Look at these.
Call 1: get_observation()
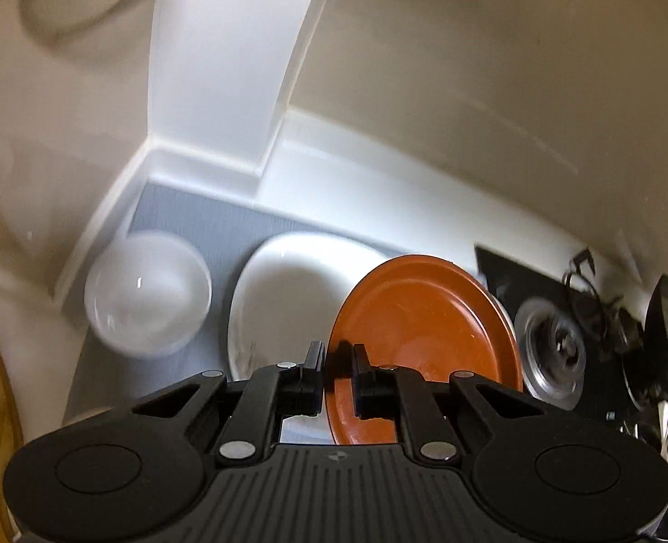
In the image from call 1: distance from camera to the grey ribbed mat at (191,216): 368 millimetres
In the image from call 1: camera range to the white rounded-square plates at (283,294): 348 millimetres
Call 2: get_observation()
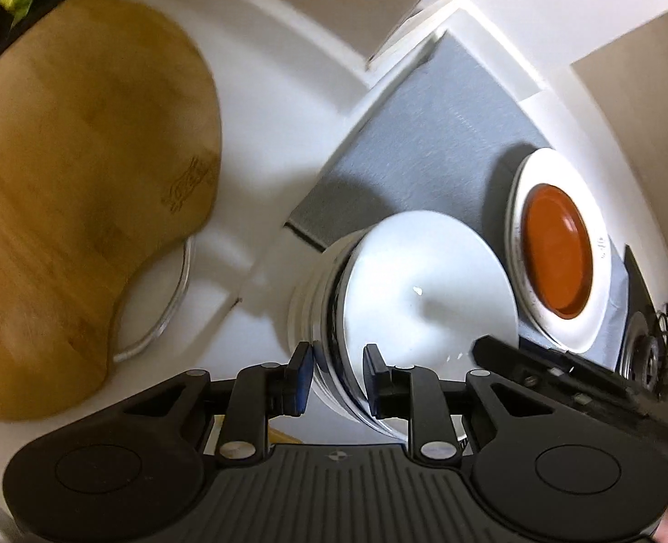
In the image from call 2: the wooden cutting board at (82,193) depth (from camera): 168 millimetres
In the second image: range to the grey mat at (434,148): 281 millimetres
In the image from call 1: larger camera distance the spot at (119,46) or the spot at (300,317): The spot at (300,317)
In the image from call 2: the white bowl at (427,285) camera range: 172 millimetres
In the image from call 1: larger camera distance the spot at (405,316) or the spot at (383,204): The spot at (383,204)
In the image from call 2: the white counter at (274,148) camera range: 234 millimetres
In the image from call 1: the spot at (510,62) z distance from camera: 354 millimetres
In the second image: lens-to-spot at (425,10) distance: 245 millimetres
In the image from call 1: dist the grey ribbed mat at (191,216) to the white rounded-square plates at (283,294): 143 millimetres
